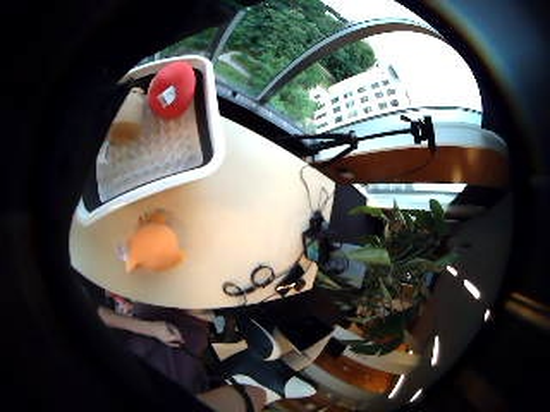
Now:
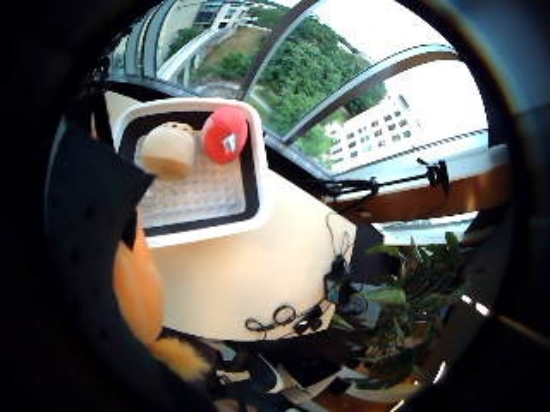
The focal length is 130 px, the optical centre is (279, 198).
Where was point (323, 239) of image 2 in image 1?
[299, 194]
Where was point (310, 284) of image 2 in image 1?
[287, 241]
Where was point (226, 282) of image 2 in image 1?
[195, 244]
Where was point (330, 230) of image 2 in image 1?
[306, 185]
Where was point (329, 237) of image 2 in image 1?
[304, 192]
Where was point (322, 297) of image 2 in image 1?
[300, 255]
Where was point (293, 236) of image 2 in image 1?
[263, 190]
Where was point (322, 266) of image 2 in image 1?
[299, 223]
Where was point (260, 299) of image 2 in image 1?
[234, 260]
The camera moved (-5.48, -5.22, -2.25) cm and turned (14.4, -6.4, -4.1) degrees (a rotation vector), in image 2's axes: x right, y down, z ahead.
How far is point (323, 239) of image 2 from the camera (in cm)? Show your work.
Same point in image 1: (299, 194)
Lens distortion: small
Without the rotation = (299, 194) rotated by (-14.4, 6.4, 4.1) degrees = (314, 230)
Parallax in x = 314 - 323 = -9 px, too small to triangulate
Depth by eye ≈ 50.1 cm
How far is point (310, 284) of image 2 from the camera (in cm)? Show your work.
Same point in image 1: (287, 241)
Lens distortion: too large to triangulate
Depth by eye ≈ 43.4 cm
